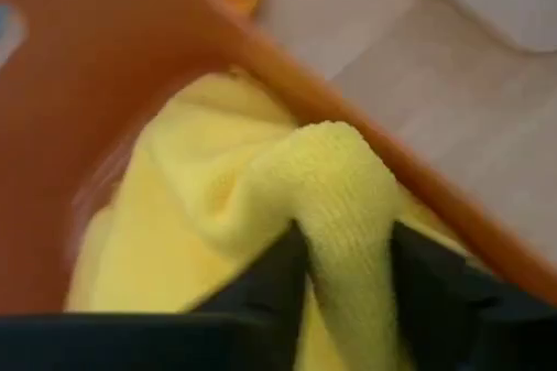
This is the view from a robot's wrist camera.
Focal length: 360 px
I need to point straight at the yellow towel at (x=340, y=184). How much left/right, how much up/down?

0 cm left and 2 cm up

